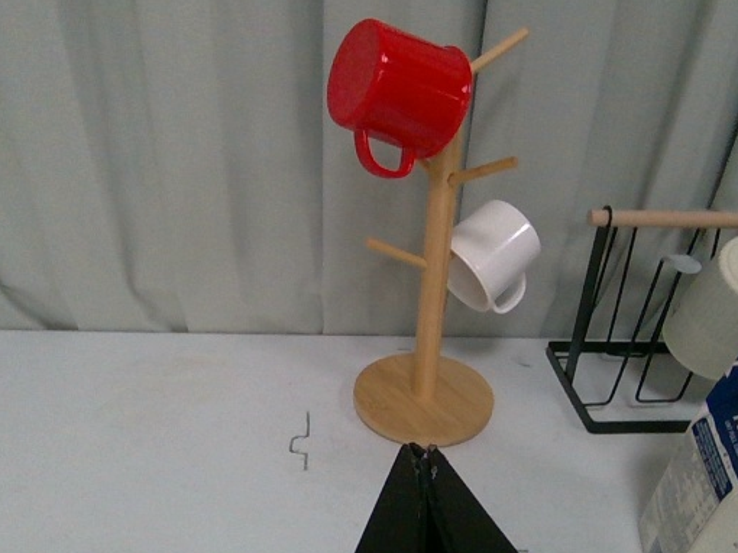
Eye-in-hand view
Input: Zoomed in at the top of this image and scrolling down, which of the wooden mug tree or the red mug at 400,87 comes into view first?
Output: the red mug
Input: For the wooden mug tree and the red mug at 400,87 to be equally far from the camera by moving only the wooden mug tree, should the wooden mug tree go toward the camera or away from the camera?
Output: toward the camera
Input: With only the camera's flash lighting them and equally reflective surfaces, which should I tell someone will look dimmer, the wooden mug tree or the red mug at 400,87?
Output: the wooden mug tree
